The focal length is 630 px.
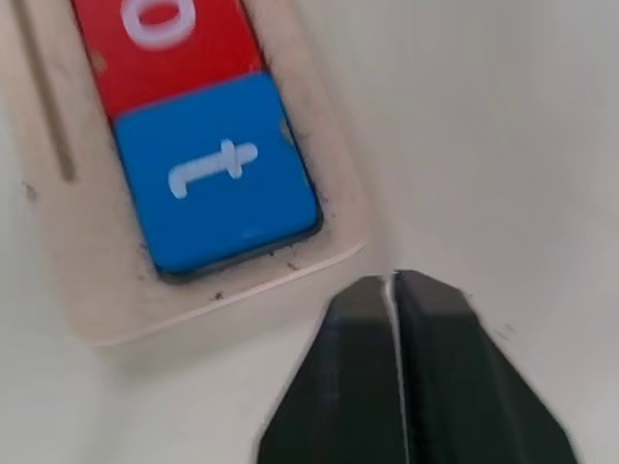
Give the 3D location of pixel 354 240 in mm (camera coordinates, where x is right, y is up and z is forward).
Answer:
(9, -2, 123)

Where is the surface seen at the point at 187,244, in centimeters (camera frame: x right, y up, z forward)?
(-2.3, -0.2, 12.1)

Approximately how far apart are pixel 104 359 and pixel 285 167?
50mm

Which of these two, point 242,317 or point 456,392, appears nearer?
point 456,392

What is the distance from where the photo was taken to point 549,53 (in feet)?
0.44

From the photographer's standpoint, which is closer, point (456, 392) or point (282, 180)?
point (456, 392)

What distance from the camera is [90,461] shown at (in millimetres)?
121

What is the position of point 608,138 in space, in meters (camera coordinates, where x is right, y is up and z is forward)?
(0.063, 0.020, 0.129)

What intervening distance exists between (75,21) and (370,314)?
98 millimetres

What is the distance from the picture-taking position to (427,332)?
0.07 metres

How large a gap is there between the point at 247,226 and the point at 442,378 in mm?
61

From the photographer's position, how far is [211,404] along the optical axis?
120 millimetres

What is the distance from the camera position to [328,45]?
13.4cm

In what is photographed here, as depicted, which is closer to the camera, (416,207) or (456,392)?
(456,392)

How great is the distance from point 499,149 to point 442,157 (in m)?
0.01

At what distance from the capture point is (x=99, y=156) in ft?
0.42

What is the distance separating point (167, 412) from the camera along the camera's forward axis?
0.12 meters

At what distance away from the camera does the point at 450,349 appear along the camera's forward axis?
0.07 metres

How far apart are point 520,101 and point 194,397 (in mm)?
89

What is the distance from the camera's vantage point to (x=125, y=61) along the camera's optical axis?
0.13 metres

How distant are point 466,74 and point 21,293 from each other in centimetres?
10.1
